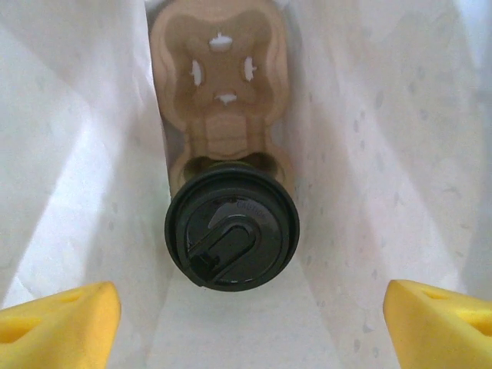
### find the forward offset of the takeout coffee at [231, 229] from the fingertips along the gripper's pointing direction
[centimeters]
8.7

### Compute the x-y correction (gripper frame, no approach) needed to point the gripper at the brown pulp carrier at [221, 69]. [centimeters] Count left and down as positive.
[2.6, -4.7]

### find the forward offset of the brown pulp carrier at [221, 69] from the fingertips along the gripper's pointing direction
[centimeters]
22.3

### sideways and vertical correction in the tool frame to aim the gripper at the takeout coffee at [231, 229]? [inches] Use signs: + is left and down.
[0.4, 1.3]

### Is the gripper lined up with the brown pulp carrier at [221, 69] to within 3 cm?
no

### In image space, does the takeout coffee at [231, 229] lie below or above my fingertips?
above

